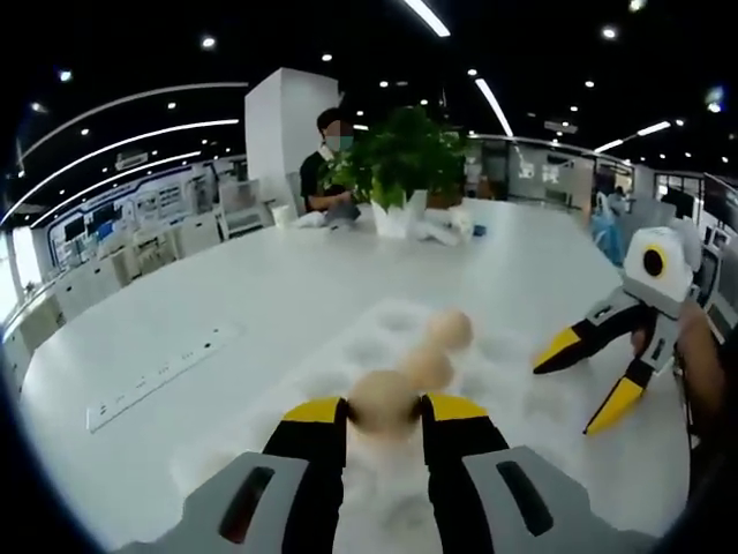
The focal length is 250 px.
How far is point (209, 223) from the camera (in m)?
1.925
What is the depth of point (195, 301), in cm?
35.6
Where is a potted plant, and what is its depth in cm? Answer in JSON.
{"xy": [408, 155], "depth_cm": 44.1}
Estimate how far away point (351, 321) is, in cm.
29.7
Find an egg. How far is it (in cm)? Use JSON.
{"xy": [450, 331], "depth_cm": 19.8}
